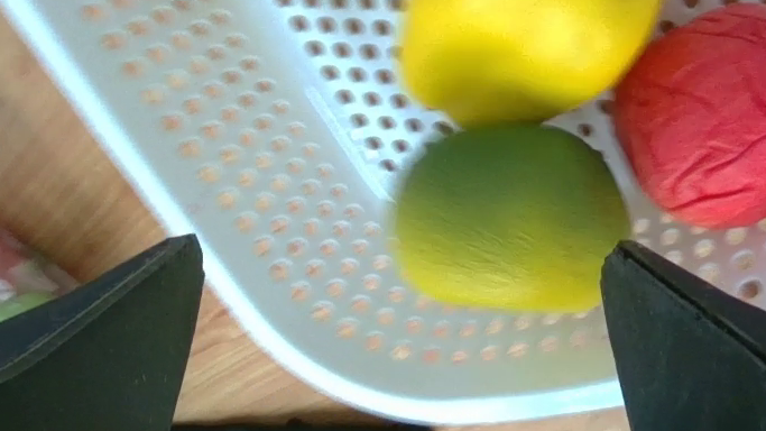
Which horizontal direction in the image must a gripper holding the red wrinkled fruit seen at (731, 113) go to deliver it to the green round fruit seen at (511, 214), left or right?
left

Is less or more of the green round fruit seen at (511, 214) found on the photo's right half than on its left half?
more

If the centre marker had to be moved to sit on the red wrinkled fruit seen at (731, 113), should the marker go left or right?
right

